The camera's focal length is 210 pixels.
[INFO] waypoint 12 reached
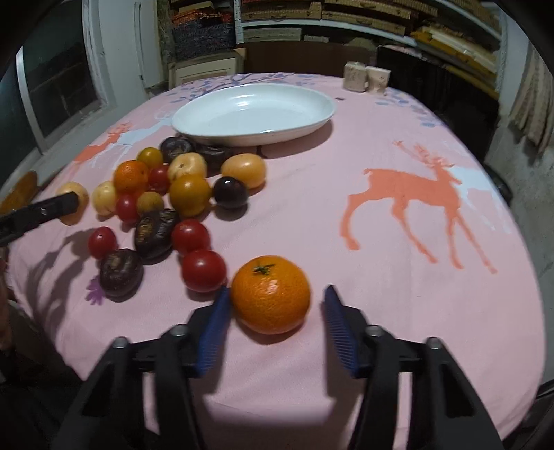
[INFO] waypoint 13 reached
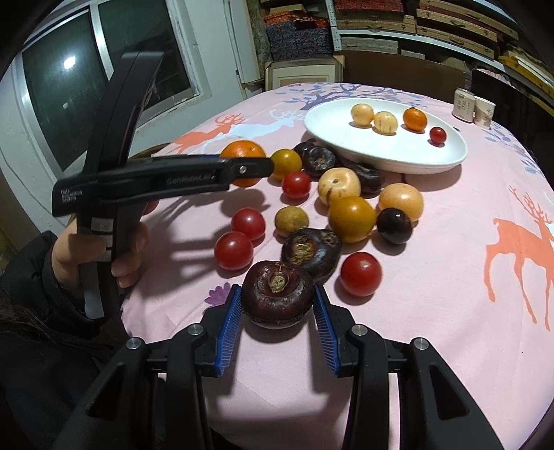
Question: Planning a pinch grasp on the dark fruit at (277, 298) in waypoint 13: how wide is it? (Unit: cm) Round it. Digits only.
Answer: 4

